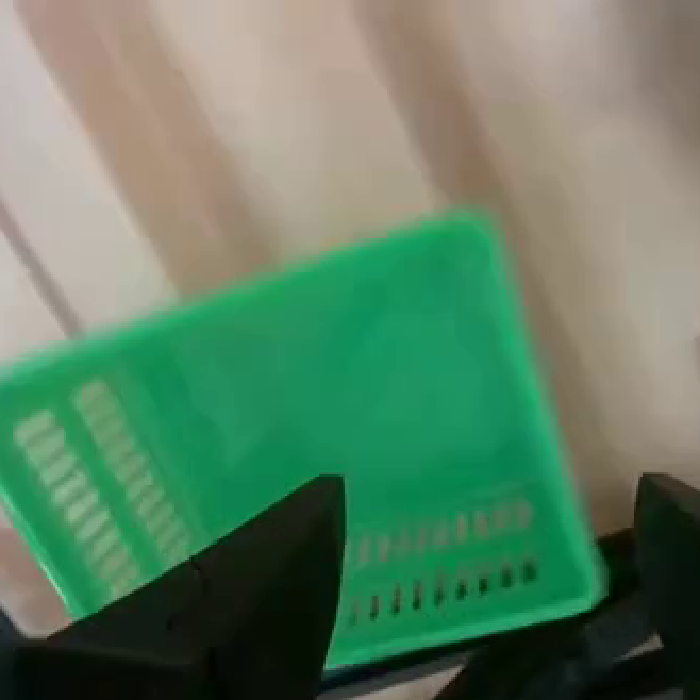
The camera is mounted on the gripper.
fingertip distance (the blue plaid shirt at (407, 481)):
Not in frame
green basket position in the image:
(298, 398)
